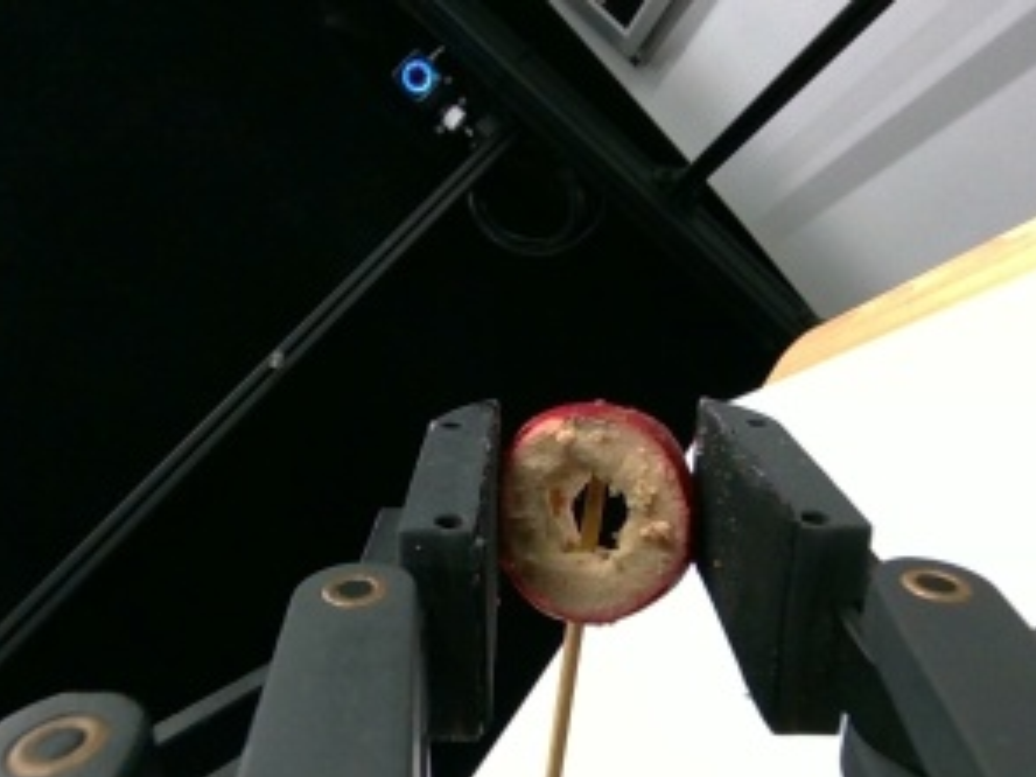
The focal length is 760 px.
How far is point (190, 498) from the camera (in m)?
1.18
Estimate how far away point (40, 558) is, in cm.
110.3
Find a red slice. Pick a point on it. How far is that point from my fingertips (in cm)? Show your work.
Where the fingertips would meet: pixel (594, 463), depth ≈ 11.2 cm
Red slice: pixel (582, 442), depth ≈ 8.8 cm
Ahead = object depth - fingertip depth = 8.8 - 11.2 = -2.4 cm
Right of the fingertips ≈ -0.3 cm
Down from the fingertips ≈ -0.4 cm
Total distance = √(ahead² + right² + down²) = √((-2.4)² + (-0.3)² + (-0.4)²) = 2.5 cm
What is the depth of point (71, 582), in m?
1.08
